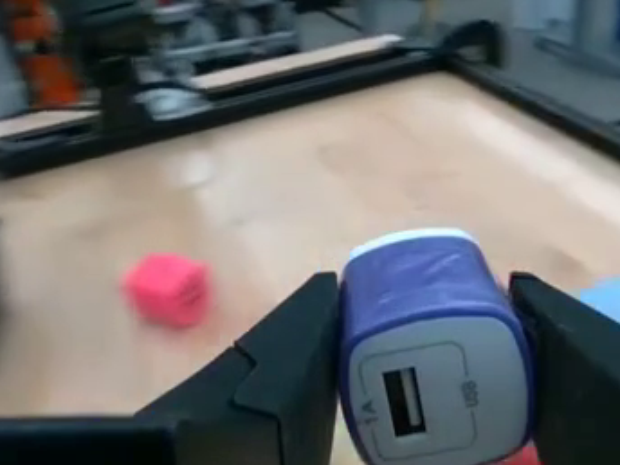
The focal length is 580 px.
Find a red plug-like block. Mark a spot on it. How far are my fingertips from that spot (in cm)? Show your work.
Where the fingertips would meet: pixel (424, 298), depth ≈ 10.9 cm
Red plug-like block: pixel (166, 282), depth ≈ 35.0 cm
Ahead = object depth - fingertip depth = 35.0 - 10.9 = 24.1 cm
Right of the fingertips ≈ -13.2 cm
Down from the fingertips ≈ 3.2 cm
Total distance = sqrt(ahead^2 + right^2 + down^2) = sqrt(24.1^2 + (-13.2)^2 + 3.2^2) = 27.7 cm
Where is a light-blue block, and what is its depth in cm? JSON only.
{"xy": [619, 296], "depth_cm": 30.7}
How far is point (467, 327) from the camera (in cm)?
7.9
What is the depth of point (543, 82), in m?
2.786
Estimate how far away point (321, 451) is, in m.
0.080
